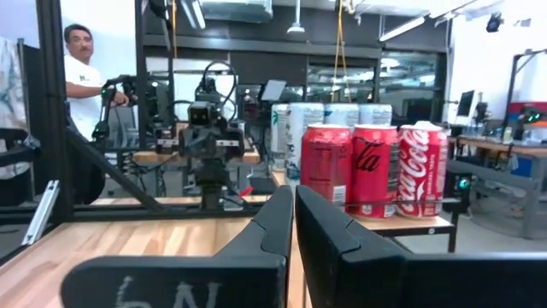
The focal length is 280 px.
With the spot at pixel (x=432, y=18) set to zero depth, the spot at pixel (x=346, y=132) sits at -4.26 metres.
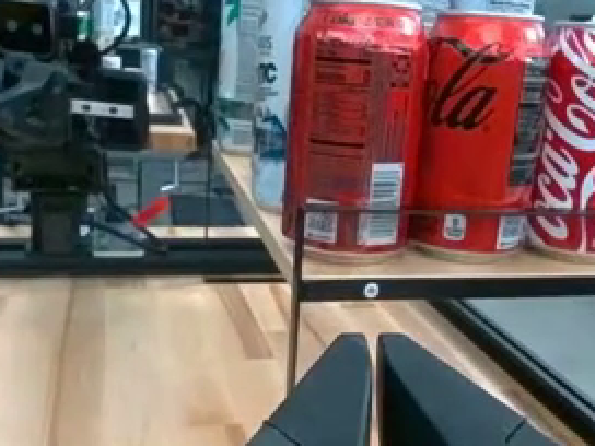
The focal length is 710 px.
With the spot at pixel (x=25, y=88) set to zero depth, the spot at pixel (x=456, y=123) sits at -0.17 metres.
